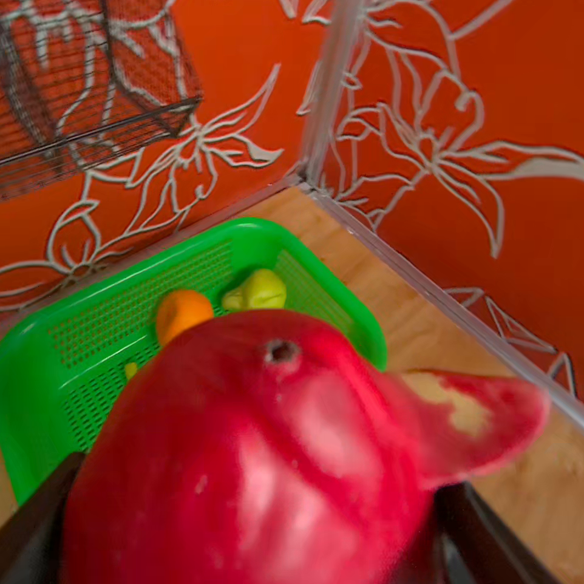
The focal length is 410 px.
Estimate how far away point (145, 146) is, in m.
0.538
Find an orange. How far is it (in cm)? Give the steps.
Position in the image: (184, 308)
Edges: (156, 325), (205, 297)
Size in the image = √((205 − 156)² + (325 − 297)²) = 56 px
Actual size ≈ 6.9 cm
Distance = focal length × actual size / size in the image = 410 × 6.9 / 56 = 50.5 cm
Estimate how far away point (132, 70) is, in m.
0.473
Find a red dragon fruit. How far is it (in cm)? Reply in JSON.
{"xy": [269, 462], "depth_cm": 6.3}
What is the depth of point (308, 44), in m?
0.649
